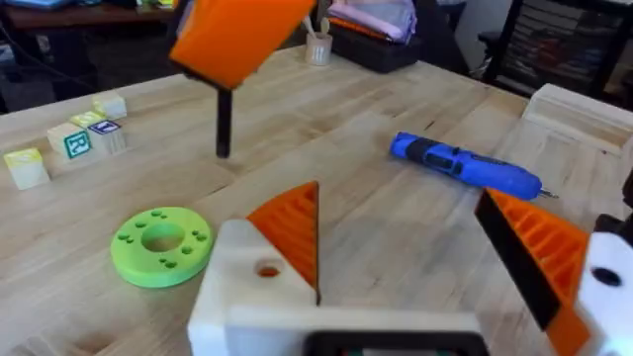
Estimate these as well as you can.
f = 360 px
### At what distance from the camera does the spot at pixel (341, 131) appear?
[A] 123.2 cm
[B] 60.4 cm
[B] 60.4 cm

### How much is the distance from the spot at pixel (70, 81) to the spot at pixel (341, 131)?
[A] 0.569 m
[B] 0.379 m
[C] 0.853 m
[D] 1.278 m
[D] 1.278 m

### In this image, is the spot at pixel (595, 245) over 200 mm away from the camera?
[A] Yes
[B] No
[B] No

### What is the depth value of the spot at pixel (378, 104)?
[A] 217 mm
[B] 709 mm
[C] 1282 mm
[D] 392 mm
[B] 709 mm

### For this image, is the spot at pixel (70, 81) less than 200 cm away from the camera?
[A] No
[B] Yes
[B] Yes

